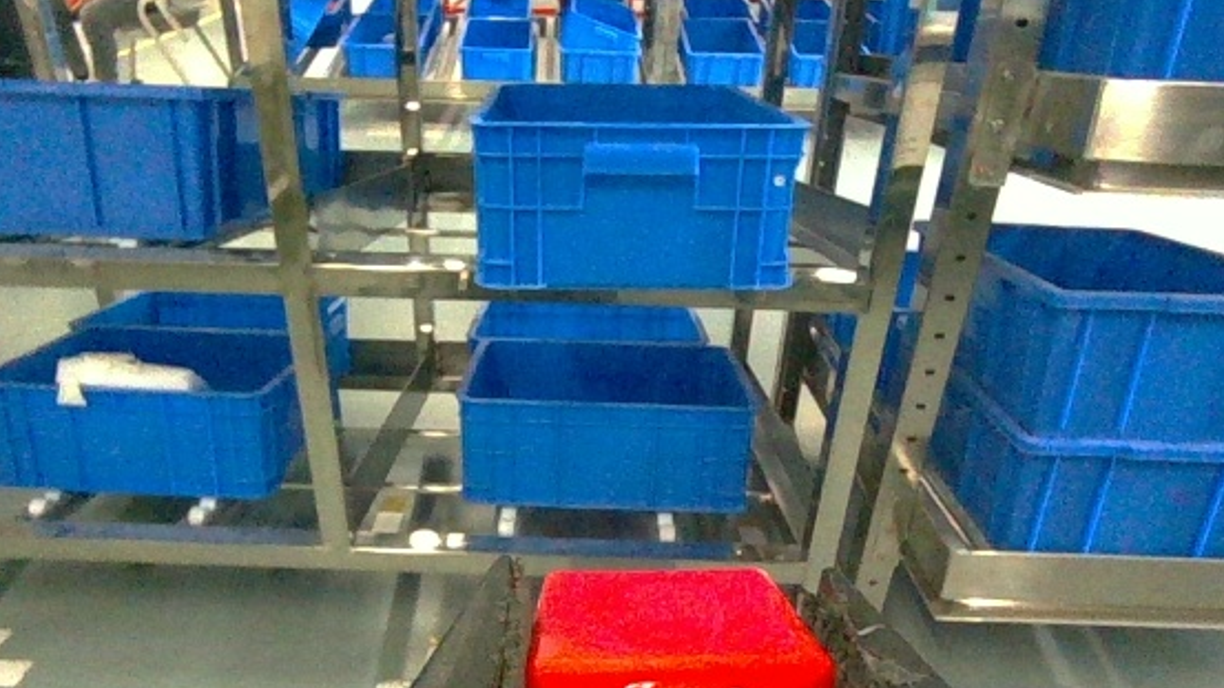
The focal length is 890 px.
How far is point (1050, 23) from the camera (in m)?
0.89
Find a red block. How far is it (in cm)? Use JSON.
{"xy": [678, 684], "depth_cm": 8.4}
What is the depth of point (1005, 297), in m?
1.08
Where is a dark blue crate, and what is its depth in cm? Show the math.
Pixel: (574, 425)
Endpoints: (460, 421), (750, 429)
Size in pixels = √((750 − 460)² + (429 − 421)²) = 290 px
Actual size ≈ 40.5 cm
Depth = focal length × actual size / size in pixels = 890 × 40.5 / 290 = 124.3 cm
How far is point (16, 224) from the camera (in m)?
1.04
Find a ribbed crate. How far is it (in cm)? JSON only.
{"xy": [1105, 335], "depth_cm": 97.0}
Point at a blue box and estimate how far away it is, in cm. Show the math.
Pixel: (609, 186)
Endpoints: (476, 185), (793, 185)
Size in pixels = 793 − 476 = 317 px
Actual size ≈ 30.4 cm
Depth = focal length × actual size / size in pixels = 890 × 30.4 / 317 = 85.4 cm
